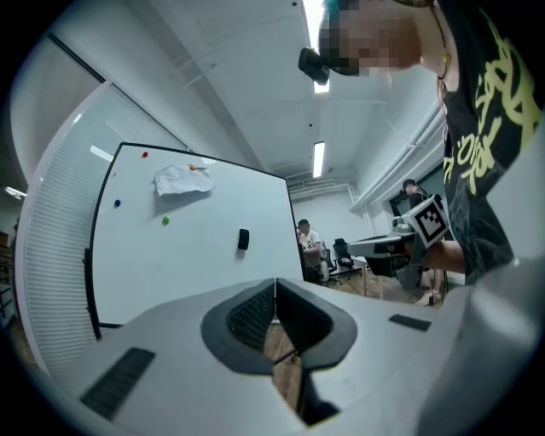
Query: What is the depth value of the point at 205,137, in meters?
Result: 1.699 meters
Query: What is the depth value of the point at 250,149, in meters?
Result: 3.011 meters
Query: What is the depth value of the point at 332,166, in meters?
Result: 3.761 meters
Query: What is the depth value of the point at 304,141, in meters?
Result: 2.900 meters
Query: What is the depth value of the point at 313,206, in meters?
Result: 4.204 meters
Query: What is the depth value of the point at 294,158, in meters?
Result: 3.479 meters
